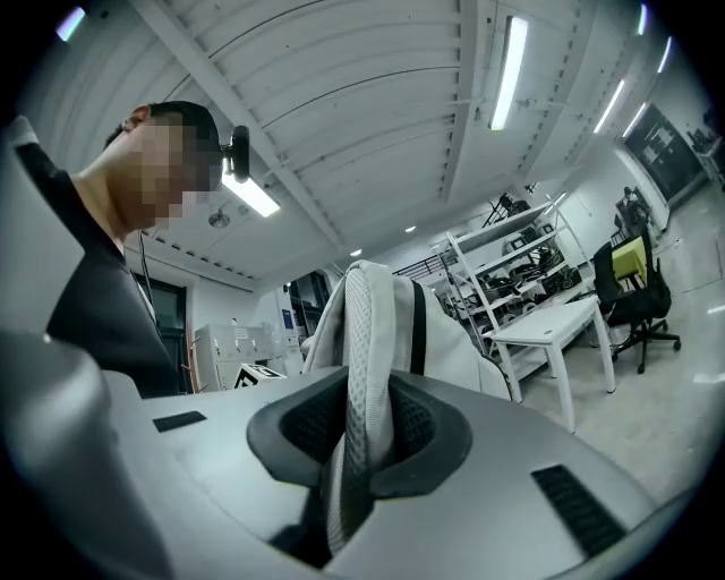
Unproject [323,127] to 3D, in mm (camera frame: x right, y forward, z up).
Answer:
(-355, 1207, 1433)

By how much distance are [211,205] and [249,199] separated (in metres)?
0.708

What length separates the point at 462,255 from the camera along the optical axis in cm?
182.0

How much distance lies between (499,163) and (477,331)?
9.358 ft

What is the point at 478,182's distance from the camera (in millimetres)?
2489

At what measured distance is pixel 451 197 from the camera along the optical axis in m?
2.488

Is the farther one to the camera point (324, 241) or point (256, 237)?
point (324, 241)

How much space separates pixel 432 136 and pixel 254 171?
1997 mm

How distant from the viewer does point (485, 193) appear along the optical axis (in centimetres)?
247.2

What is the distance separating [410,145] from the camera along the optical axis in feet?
5.339

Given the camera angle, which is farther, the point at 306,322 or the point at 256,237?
the point at 306,322

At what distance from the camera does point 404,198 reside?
2.492 meters

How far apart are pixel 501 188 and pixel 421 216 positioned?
1.735 m

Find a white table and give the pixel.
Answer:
[555, 329]

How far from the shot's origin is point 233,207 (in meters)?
1.592

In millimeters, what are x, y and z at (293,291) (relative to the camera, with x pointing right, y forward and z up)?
(-2127, 5088, -203)

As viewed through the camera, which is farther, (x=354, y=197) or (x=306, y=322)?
(x=306, y=322)

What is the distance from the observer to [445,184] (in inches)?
91.07
